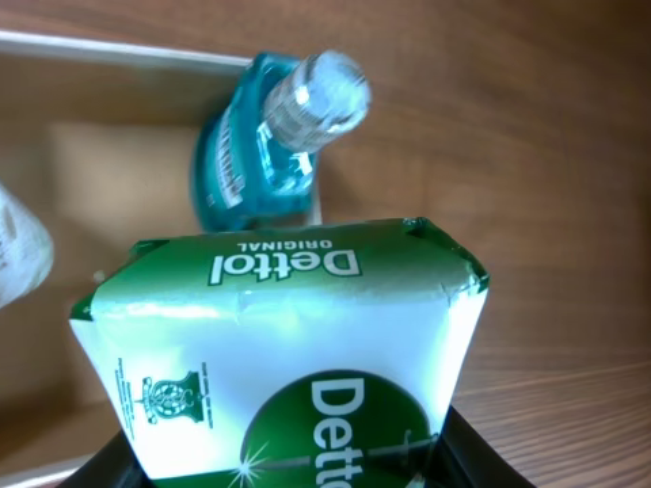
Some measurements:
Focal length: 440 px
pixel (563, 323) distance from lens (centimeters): 50
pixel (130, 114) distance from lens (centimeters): 27
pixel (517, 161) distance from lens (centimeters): 49
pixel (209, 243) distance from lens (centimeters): 7
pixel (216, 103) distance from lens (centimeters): 28
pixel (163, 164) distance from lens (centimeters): 30
